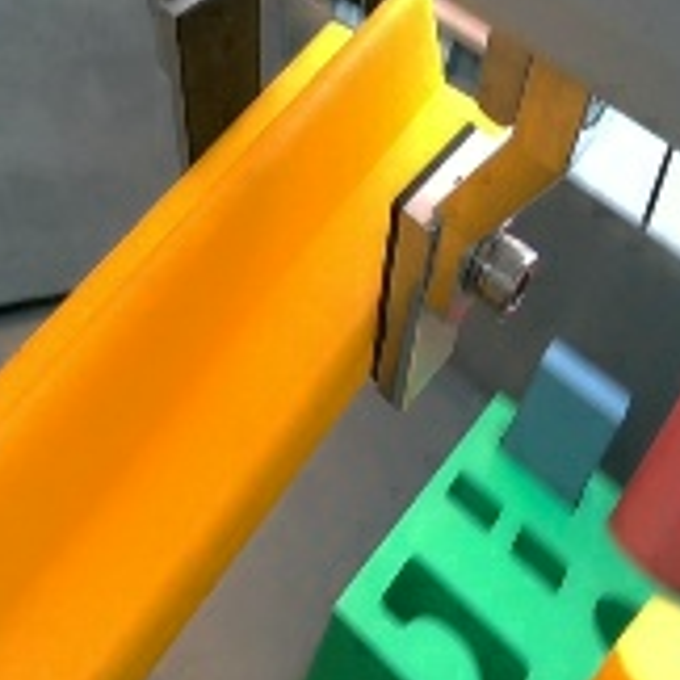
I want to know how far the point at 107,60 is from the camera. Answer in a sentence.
Seen from the camera, the point at 107,60 lies at a depth of 47.1 cm.
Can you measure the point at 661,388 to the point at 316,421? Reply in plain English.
Straight-line distance, the point at 661,388 to the point at 316,421: 44.5 cm.
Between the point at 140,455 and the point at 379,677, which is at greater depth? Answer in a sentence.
Of the point at 140,455 and the point at 379,677, the one sitting further away is the point at 379,677.
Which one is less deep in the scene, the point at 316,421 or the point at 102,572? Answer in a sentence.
Of the point at 316,421 and the point at 102,572, the one in front from the camera's view is the point at 102,572.
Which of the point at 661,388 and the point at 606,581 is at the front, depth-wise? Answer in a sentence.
Of the point at 661,388 and the point at 606,581, nearest the camera position is the point at 606,581.
